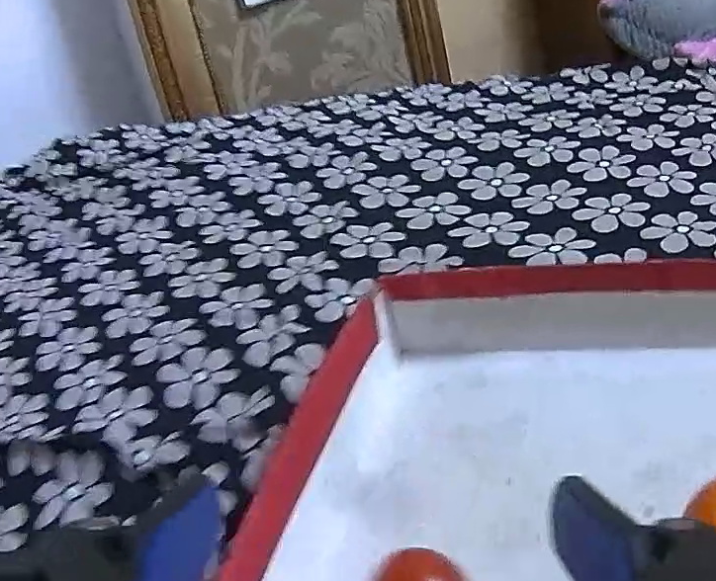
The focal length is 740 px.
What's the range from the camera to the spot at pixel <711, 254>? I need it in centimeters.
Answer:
30.2
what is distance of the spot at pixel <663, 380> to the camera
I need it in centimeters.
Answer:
23.8
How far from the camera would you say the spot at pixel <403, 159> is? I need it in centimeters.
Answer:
45.0
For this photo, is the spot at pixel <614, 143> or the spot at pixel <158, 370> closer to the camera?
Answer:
spot at pixel <158, 370>
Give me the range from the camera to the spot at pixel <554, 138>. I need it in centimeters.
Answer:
43.2
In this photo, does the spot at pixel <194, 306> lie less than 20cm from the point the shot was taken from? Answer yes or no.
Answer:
No
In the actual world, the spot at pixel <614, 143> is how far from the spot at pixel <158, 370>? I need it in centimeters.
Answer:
28.4
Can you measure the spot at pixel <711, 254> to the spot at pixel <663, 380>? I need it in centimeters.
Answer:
9.6
